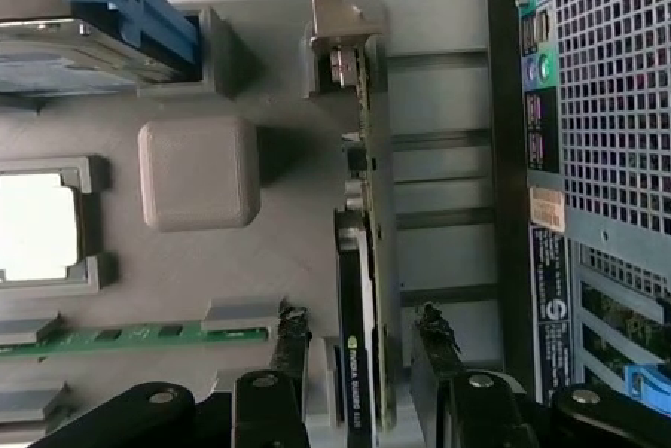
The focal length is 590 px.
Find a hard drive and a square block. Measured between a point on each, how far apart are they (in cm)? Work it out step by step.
Hard drive: at (11, 40), depth ≈ 14.5 cm
Square block: at (201, 170), depth ≈ 14.9 cm
Difference in the image plane ≈ 5.7 cm
Depth difference = 14.9 − 14.5 = 0.4 cm
Distance = √(difference in the image plane² + depth difference²) = √(5.7² + 0.4²) = 5.7 cm
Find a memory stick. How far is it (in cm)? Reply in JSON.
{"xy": [112, 338], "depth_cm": 27.4}
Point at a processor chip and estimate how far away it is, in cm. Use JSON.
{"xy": [33, 234], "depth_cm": 27.0}
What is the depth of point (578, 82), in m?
0.22
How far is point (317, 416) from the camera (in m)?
0.30
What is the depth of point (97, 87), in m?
0.26
